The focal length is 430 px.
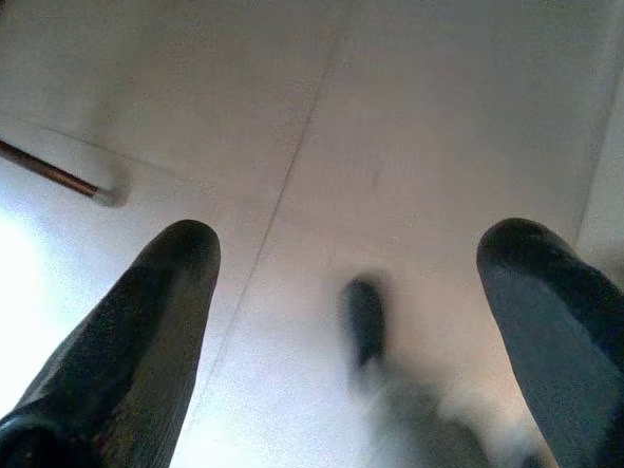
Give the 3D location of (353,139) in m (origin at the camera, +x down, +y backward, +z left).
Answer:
(-0.144, -0.651, -0.063)

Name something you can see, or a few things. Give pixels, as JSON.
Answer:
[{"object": "pale tiled floor", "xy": [424, 111]}]

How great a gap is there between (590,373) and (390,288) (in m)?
0.59

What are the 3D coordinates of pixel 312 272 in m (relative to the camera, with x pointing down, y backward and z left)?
(0.057, -0.647, 0.000)

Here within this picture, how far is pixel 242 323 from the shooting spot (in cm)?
64.6

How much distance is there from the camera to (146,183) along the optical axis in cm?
64.8

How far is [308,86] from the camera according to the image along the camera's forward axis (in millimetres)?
654

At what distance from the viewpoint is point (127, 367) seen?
0.06 meters

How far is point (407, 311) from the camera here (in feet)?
2.11

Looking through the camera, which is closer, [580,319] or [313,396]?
[580,319]

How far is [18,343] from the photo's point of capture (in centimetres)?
65.1

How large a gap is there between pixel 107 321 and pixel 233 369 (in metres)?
0.62

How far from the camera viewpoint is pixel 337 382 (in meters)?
0.64

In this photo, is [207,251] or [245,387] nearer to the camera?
[207,251]

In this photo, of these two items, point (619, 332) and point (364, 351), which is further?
point (364, 351)

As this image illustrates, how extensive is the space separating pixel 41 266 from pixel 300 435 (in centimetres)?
46.2

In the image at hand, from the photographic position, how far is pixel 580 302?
2.63 inches

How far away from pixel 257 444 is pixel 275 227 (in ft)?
1.06
